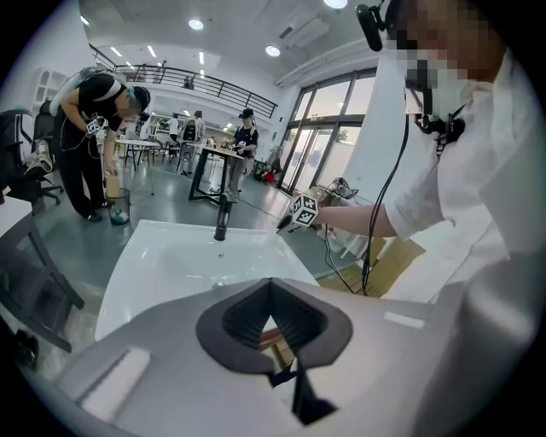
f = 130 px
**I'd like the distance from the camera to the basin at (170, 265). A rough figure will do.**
0.29 meters.

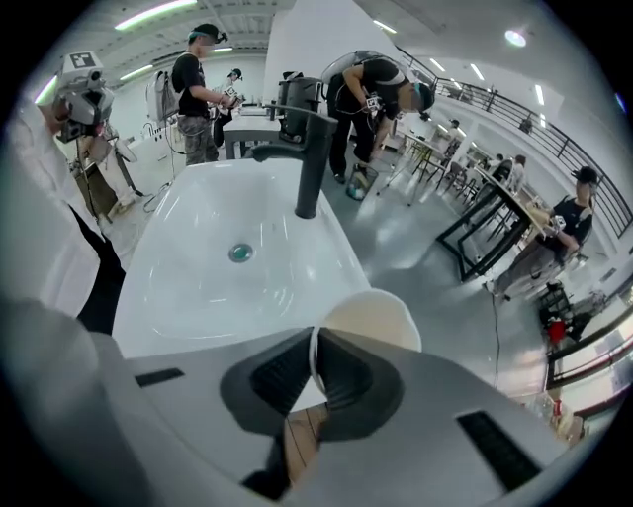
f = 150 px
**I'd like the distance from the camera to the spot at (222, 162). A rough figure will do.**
0.39 meters.

